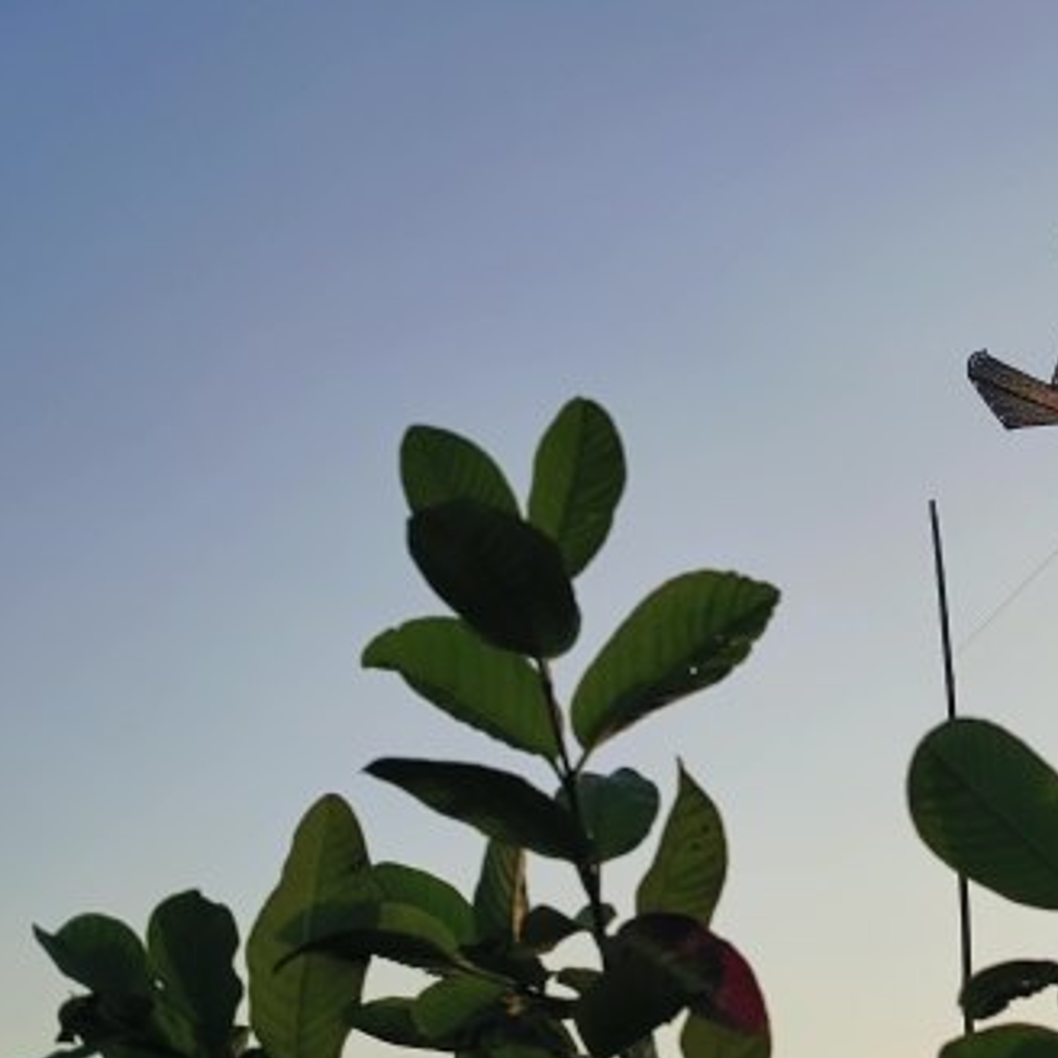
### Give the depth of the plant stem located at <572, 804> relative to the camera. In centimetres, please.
About 114.0 cm.

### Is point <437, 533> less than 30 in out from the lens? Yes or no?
No.

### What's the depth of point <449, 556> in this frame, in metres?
About 1.107 m.

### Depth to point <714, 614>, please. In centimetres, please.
About 117.8 cm.

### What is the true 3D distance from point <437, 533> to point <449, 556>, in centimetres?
About 1.2 cm.

